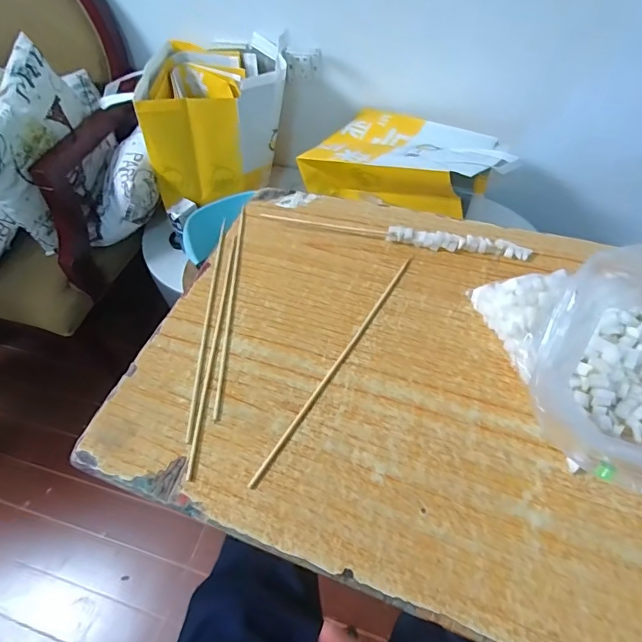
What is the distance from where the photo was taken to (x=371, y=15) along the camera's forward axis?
1037 millimetres

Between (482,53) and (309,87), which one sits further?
(309,87)

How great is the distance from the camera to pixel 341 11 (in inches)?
41.81

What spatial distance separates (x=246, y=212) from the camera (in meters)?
0.569

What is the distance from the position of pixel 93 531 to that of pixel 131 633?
247mm

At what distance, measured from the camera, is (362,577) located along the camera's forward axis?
12.51 inches

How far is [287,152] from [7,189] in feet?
2.119

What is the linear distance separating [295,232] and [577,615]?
0.439m

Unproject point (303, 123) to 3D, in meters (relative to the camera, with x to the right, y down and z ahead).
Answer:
(-0.046, -0.511, 1.149)

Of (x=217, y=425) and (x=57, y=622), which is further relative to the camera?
(x=57, y=622)

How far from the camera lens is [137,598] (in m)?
1.038

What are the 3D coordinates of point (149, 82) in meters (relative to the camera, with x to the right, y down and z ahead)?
(-0.377, -0.524, 0.975)

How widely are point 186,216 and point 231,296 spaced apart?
60.7 centimetres

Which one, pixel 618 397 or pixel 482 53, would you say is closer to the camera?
pixel 618 397

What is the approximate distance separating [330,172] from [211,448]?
724 mm

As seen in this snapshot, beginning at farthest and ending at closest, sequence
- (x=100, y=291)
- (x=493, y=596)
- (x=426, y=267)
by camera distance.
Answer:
(x=100, y=291) > (x=426, y=267) > (x=493, y=596)

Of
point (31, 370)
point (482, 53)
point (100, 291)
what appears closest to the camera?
point (482, 53)

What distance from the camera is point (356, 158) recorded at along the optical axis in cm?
85.9

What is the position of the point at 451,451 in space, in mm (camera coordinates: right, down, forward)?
(108, 108, 366)

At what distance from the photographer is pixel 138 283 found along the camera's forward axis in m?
1.773

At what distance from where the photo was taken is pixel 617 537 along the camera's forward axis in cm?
32.1

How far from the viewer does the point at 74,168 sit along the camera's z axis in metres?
0.968

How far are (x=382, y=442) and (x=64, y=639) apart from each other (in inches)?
41.66
